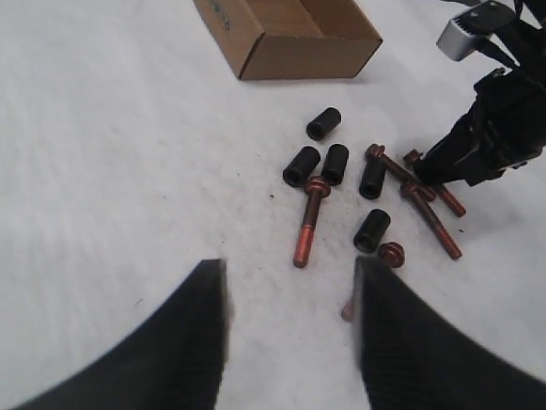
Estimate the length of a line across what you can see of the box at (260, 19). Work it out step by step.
Physical span ≈ 16.5 cm
Edges: (202, 19), (367, 19)
Apparent span = 367 - 202 = 165 px
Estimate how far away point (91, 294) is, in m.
0.23
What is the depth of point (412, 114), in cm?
47.5
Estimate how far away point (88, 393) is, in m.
0.06
